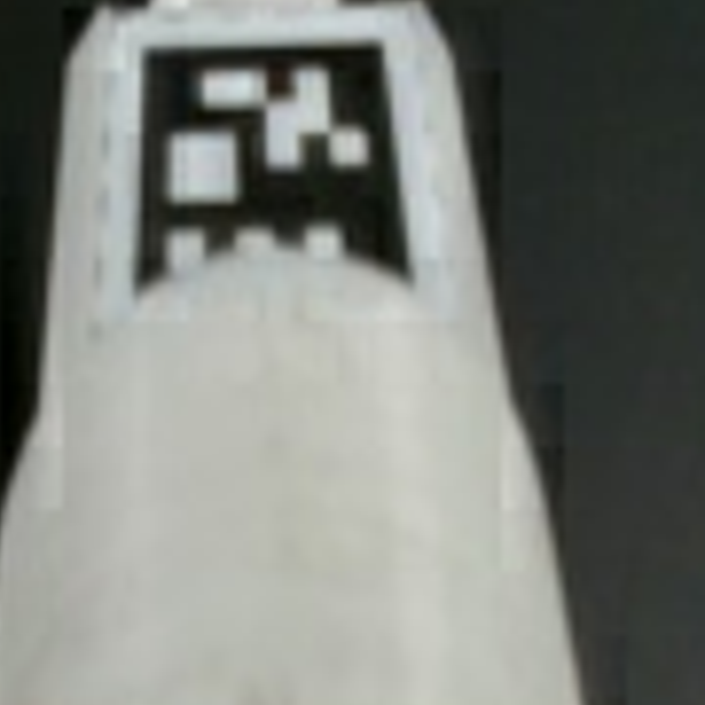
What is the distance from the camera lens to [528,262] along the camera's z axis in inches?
6.75

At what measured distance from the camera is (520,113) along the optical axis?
0.18 metres

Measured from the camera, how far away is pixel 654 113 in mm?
184

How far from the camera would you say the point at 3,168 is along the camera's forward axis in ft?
0.51

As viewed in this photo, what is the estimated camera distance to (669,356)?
0.568 ft

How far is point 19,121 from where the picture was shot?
157mm

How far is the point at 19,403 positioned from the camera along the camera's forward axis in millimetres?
146

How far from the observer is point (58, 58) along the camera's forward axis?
0.528ft
